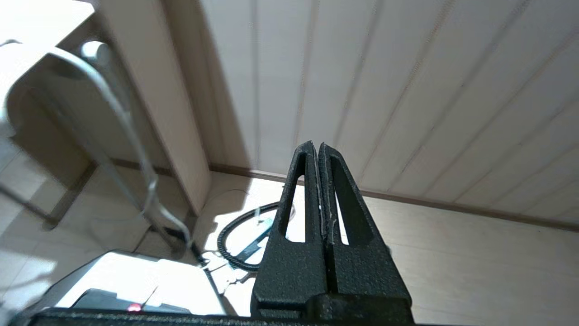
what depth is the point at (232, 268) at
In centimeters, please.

Close to 96.3 cm.

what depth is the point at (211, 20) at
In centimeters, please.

Close to 64.5 cm.

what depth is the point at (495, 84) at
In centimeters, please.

Close to 59.2 cm.

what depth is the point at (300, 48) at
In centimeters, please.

Close to 64.5 cm.

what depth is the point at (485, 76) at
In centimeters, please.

Close to 58.4 cm.

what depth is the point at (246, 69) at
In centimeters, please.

Close to 73.7 cm.

